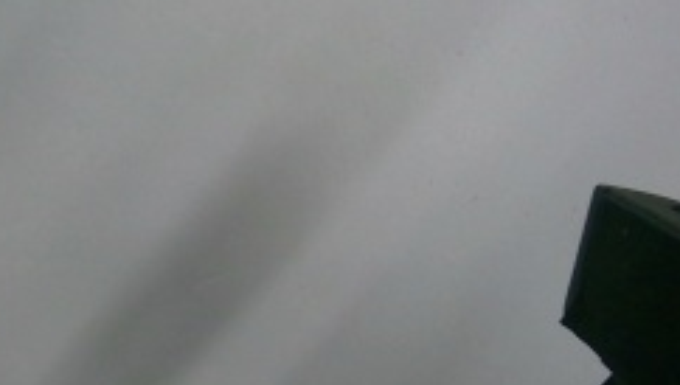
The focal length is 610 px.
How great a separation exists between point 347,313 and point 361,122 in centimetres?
5.3

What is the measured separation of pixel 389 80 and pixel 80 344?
4.30 inches

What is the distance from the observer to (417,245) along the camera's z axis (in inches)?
6.88

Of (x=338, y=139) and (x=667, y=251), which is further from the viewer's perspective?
(x=338, y=139)

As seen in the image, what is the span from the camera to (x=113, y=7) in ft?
0.48

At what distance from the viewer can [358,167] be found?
168mm

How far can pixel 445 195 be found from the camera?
175 millimetres

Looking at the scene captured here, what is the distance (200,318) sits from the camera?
0.16 metres

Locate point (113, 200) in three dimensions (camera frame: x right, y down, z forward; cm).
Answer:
(-5.9, 0.2, 15.2)

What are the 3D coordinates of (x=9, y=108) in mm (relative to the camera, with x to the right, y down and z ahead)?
(-83, -22, 143)

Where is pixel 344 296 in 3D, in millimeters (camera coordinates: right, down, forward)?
(1, 29, 171)

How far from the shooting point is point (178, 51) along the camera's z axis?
0.15m

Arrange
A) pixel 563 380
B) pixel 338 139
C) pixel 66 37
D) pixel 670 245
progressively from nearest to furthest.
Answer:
pixel 670 245, pixel 66 37, pixel 338 139, pixel 563 380

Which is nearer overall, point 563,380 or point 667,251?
point 667,251

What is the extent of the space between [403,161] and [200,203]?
56 millimetres

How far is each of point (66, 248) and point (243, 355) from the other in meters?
0.06

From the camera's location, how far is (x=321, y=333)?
17.0 cm

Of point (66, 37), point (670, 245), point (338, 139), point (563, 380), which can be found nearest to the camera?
point (670, 245)

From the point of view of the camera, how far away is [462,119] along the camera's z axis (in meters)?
0.17

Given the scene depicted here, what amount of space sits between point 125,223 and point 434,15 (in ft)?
0.32

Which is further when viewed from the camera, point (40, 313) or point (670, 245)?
point (40, 313)

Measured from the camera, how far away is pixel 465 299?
180 millimetres
